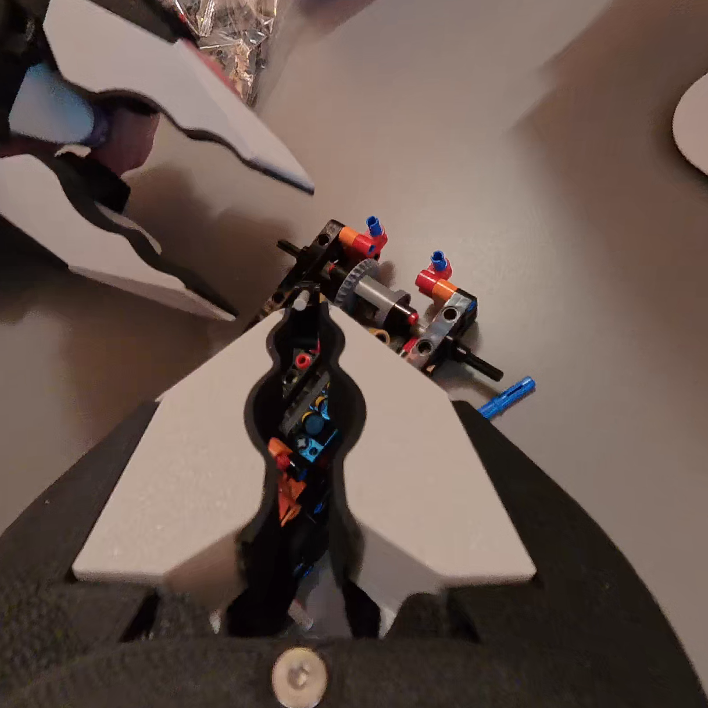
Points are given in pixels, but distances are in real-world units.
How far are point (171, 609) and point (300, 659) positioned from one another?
0.018 m

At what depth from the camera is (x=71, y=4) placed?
5.56 inches

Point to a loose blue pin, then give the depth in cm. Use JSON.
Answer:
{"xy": [506, 397], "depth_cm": 18.7}

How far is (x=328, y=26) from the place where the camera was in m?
0.281

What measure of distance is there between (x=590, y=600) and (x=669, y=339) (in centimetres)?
15.0

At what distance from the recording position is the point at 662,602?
16.1 cm

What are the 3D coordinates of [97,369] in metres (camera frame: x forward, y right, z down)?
(0.248, -0.145, 0.009)

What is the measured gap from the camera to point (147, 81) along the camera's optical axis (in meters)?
0.150

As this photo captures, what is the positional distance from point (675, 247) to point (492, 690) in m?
0.194

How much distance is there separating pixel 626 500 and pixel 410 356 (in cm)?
8.8

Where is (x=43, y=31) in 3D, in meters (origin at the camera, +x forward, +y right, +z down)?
(0.147, -0.105, -0.109)

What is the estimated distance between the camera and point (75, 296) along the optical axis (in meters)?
0.269

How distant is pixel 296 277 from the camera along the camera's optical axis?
8.06 inches

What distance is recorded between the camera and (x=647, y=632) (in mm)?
62

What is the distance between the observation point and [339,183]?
244 millimetres
